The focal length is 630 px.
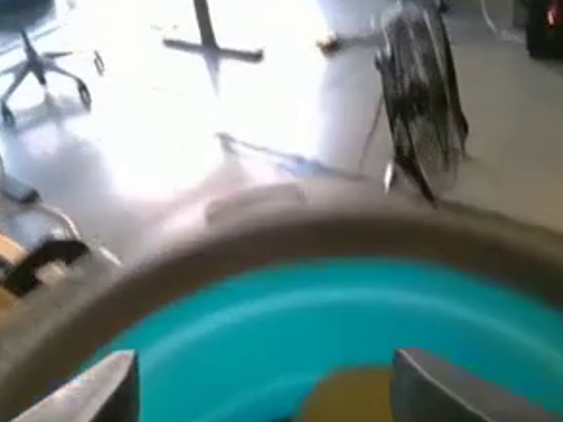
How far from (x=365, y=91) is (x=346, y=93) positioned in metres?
0.077

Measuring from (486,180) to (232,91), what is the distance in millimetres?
1245

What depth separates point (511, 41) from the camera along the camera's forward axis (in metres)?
2.721

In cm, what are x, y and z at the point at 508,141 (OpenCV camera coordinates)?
(72.8, -22.0, 213.7)

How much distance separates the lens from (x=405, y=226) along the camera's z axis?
20.4 centimetres

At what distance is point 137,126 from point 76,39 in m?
1.198

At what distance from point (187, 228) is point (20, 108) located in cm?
315.4

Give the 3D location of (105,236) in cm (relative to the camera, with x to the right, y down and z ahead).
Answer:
(-60.2, 8.5, 207.6)

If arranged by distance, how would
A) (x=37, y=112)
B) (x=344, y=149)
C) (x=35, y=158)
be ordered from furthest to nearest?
(x=37, y=112) → (x=35, y=158) → (x=344, y=149)

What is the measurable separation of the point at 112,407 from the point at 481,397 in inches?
1.94

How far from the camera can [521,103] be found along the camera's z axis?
232.0 centimetres

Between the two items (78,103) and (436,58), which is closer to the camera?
(436,58)

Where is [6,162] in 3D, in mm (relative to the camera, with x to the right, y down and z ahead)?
(-1181, -209, 2593)

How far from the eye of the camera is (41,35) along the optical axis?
3541 mm

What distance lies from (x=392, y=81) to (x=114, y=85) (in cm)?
180.4

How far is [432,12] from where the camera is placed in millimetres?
1752

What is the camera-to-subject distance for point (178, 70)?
3.087 m

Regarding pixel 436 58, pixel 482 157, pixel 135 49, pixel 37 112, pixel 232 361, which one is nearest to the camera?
pixel 232 361

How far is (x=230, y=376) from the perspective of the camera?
0.211m

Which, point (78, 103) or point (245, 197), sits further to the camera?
point (78, 103)

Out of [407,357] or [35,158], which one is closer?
[407,357]

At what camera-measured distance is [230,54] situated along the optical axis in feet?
10.245

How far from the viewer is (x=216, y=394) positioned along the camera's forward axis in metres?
0.209
